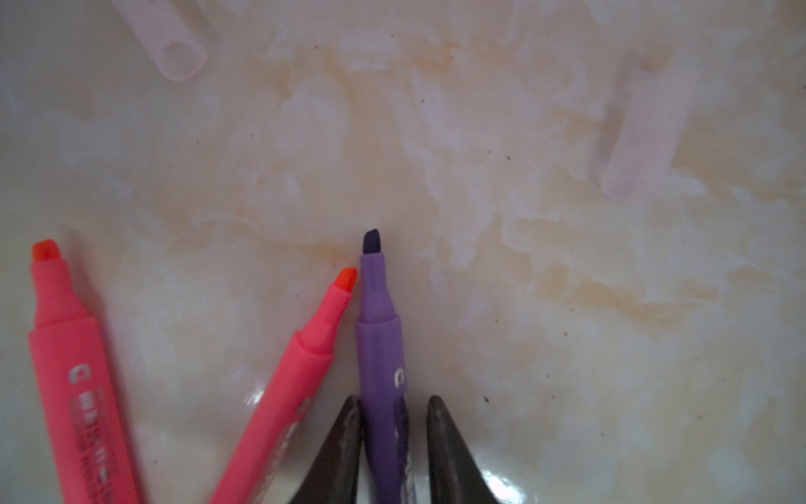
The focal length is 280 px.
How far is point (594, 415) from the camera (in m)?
0.10
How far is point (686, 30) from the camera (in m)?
0.10
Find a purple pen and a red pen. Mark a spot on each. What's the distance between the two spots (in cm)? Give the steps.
Purple pen: at (379, 333), depth ≈ 8.5 cm
Red pen: at (303, 366), depth ≈ 8.7 cm
Offset in the image plane ≈ 2.6 cm
Depth offset = 8.7 - 8.5 = 0.2 cm
Straight-line distance = √(offset in the image plane² + depth offset²) = √(2.6² + 0.2²) = 2.6 cm
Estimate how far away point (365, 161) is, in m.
0.10
